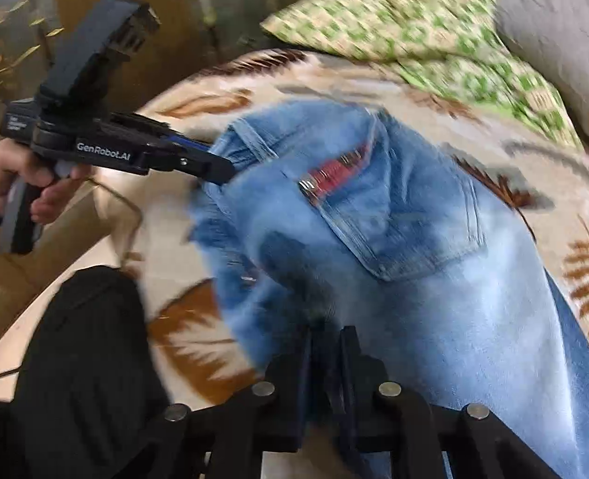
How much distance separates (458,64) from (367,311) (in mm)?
455

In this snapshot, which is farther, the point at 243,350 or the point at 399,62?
the point at 399,62

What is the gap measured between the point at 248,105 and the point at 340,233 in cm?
33.6

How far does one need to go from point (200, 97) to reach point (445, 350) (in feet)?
1.704

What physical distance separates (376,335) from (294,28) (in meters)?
0.633

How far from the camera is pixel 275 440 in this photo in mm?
61

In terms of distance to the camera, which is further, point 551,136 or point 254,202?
point 551,136

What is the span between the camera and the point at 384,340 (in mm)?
124

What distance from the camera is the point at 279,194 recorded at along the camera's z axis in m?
0.176

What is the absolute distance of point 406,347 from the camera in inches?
4.73

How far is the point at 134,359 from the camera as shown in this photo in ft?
0.608

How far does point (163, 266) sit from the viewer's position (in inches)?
9.60

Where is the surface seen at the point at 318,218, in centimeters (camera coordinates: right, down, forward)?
(1.4, -1.2, 16.5)

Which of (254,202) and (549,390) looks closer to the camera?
(549,390)

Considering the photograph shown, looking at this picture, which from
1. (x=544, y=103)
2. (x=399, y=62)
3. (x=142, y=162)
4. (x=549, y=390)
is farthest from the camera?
(x=399, y=62)

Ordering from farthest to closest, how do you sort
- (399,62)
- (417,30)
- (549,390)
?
(399,62)
(417,30)
(549,390)

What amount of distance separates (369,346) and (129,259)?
0.257 meters

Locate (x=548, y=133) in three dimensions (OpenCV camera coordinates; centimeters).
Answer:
(39.4, -18.0, 30.0)

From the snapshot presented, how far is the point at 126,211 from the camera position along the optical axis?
31.5 cm

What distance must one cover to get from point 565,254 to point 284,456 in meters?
0.299

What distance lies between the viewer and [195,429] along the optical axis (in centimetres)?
6.3

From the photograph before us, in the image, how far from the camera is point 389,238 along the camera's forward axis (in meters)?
0.156

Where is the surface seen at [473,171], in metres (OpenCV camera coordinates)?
(0.195, -0.079, 0.267)
